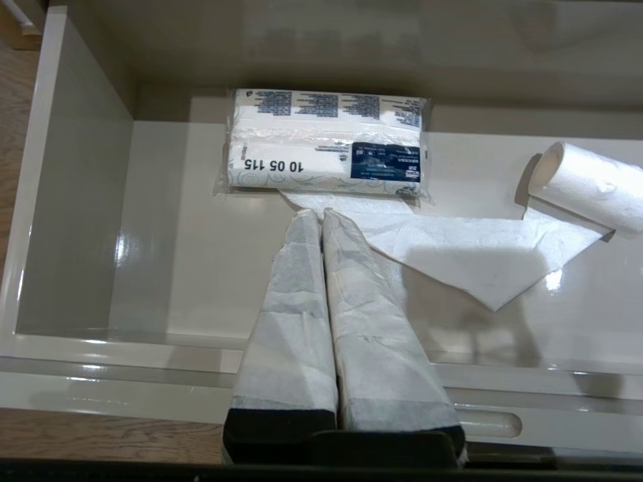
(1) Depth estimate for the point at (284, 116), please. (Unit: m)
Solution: Its depth is about 0.434 m.
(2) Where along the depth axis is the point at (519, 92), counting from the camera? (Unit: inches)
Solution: That's 18.5 in.
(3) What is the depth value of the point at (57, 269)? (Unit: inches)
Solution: Estimated at 13.0 in.
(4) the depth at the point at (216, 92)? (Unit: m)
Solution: Looks like 0.473 m.
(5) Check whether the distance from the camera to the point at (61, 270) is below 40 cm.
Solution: Yes.
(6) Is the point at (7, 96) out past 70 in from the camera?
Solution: No.
